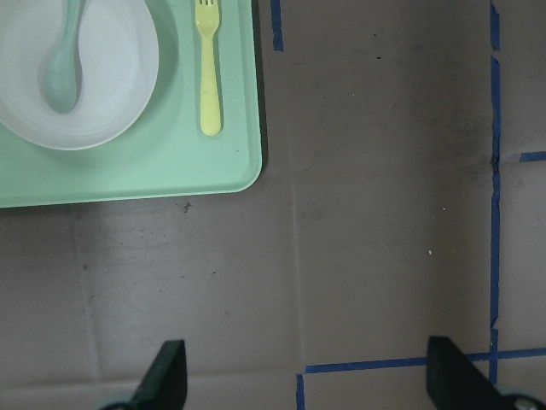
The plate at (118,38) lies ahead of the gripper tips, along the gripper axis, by 28 cm.
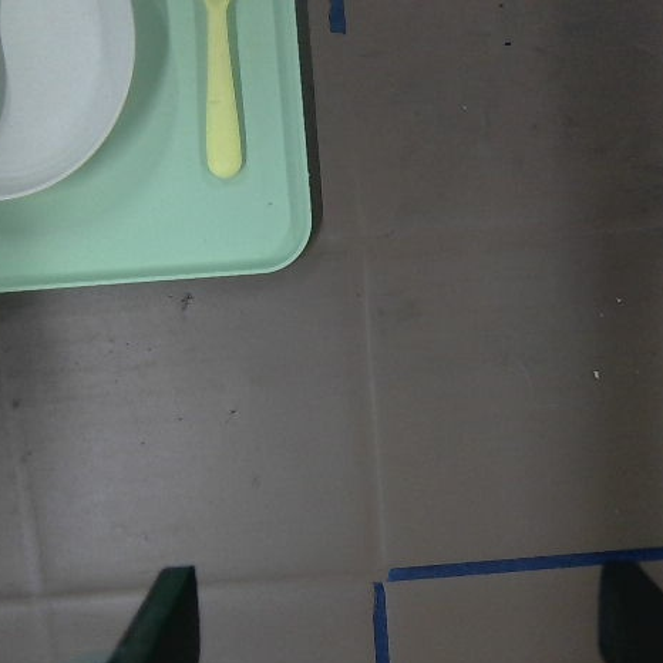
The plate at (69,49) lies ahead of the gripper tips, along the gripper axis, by 28 cm.
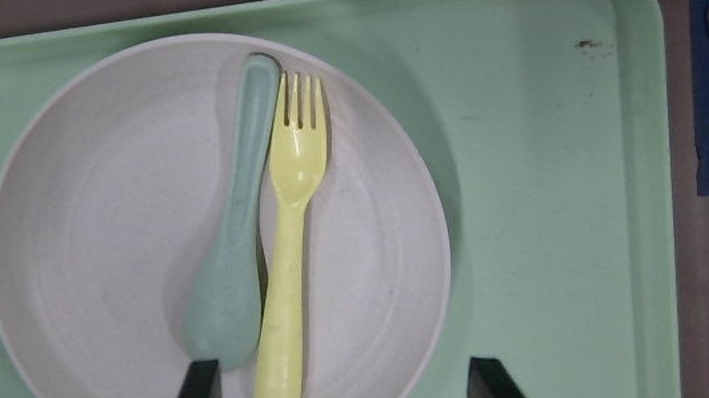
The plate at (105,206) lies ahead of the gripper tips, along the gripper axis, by 12 cm.
